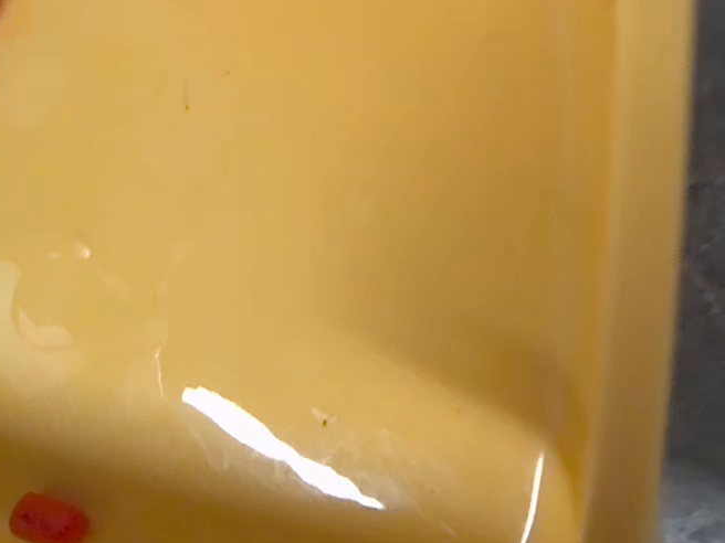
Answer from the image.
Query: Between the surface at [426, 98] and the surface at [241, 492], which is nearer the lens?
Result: The surface at [426, 98], it seems.
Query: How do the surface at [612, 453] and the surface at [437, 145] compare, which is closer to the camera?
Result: That's the surface at [612, 453].
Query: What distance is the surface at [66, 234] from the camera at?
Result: Estimated at 16.7cm.
